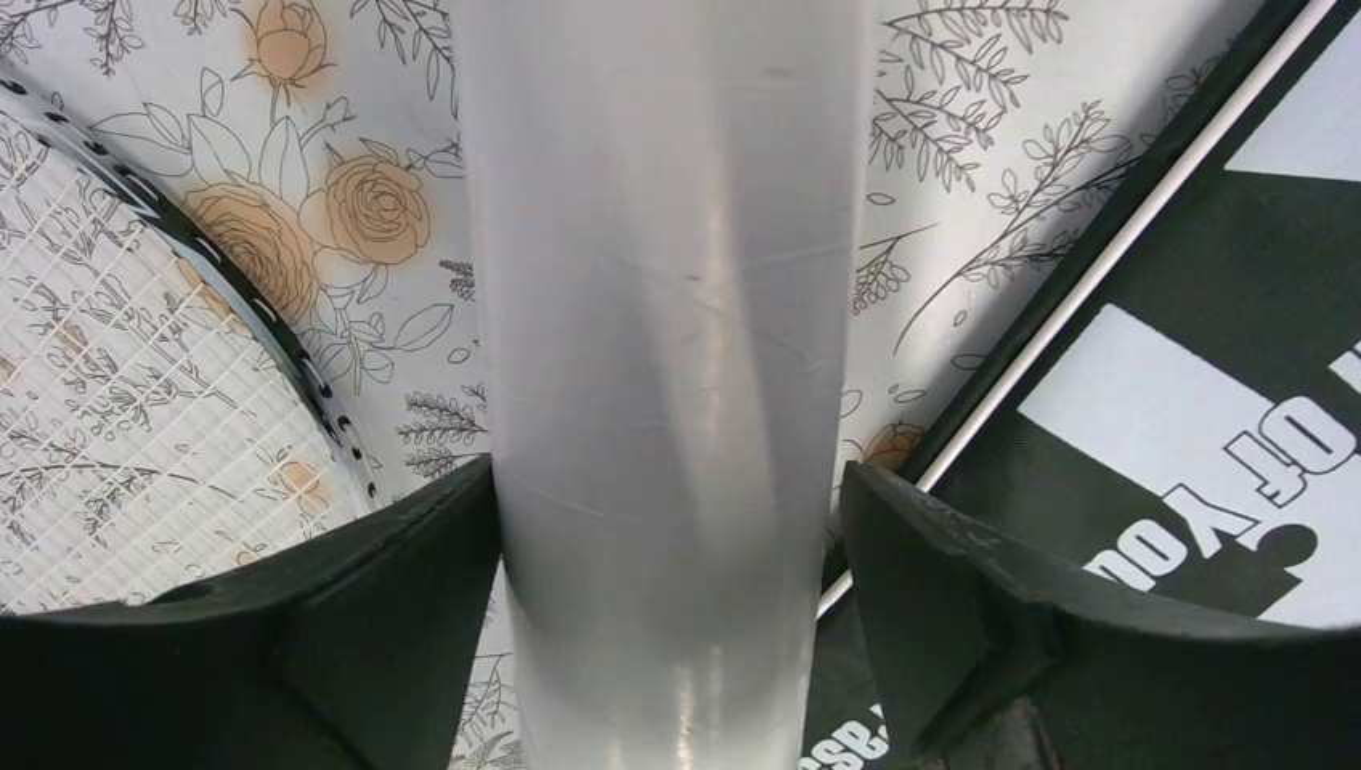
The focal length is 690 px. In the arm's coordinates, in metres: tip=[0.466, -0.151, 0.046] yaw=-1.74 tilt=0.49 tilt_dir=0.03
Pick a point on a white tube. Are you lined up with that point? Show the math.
White tube: pixel (668, 119)
Going straight down, the gripper lands at: (673, 479)
Offset right in the picture ≈ 0.003 m
Offset up in the picture ≈ 0.073 m
Picture right, in the arm's axes = (cos(yaw), sin(yaw)) = (cos(-1.74), sin(-1.74)) = (-0.168, -0.986)
Picture up, in the arm's axes = (-sin(yaw), cos(yaw)) = (0.986, -0.168)
Move = offset right × picture right + offset up × picture up = 0.003 × (-0.168, -0.986) + 0.073 × (0.986, -0.168) = (0.071, -0.015) m
Goal = tip + move = (0.466, -0.151) + (0.071, -0.015) = (0.537, -0.166) m
Length of the move = √(0.071² + (-0.015)²) = 0.073 m
Lined up (within 0.02 m)? 0.073 ≥ 0.02, so no
